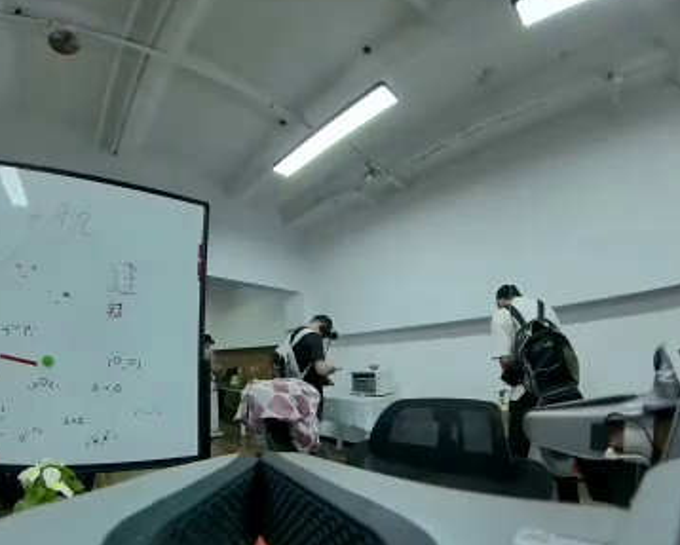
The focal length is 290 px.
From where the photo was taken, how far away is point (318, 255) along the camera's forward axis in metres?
4.18

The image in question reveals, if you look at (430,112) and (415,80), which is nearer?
(415,80)

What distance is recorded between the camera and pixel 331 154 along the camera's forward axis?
10.732ft

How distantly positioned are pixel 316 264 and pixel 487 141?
2.57 metres

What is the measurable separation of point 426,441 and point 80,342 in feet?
3.19

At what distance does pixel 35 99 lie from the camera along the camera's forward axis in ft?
5.28

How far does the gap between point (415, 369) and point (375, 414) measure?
2.288 ft

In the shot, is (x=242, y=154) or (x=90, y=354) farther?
(x=242, y=154)

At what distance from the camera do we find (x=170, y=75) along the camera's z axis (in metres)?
2.01

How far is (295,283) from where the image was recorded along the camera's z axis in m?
4.07

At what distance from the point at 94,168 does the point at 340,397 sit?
3.62 meters

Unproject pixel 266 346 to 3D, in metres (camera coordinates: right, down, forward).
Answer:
(-1.100, 1.147, 4.240)

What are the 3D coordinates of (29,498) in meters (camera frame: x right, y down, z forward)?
(-0.427, 0.326, 0.171)

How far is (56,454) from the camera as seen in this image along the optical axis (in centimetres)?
41.0

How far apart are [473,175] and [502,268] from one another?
995 millimetres

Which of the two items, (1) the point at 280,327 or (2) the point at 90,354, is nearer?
(2) the point at 90,354

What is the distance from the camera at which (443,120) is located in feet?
9.41

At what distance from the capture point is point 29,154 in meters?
1.73

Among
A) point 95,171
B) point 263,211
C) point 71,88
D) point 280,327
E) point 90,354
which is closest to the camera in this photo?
point 90,354

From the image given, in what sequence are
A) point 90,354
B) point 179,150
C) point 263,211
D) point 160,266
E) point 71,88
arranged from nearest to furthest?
point 90,354, point 160,266, point 71,88, point 179,150, point 263,211

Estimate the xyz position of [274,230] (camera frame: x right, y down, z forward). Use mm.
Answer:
(-893, -602, 3979)

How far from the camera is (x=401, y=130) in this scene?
2960 millimetres

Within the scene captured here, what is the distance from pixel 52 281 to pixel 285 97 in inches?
105.18
